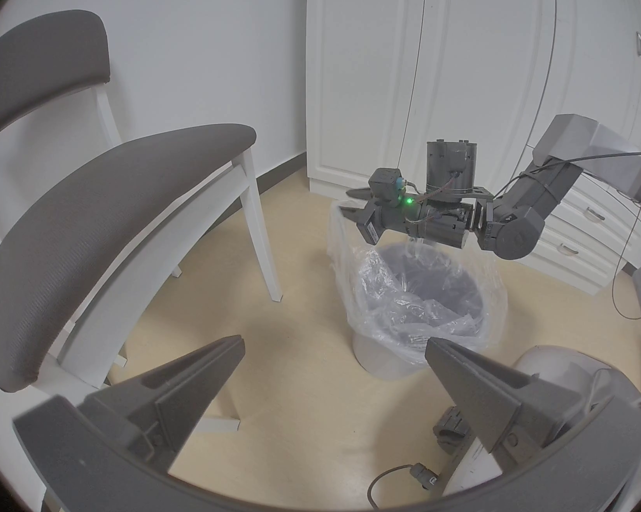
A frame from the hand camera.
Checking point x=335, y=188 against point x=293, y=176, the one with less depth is point x=335, y=188.
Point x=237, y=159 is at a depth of 10.6 inches.
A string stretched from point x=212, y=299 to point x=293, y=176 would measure 32.2 inches.
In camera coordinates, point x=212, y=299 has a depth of 21.8 inches.
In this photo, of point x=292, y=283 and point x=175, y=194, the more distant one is point x=292, y=283.
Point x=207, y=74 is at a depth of 18.1 inches.
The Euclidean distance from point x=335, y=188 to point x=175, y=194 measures 31.7 inches.
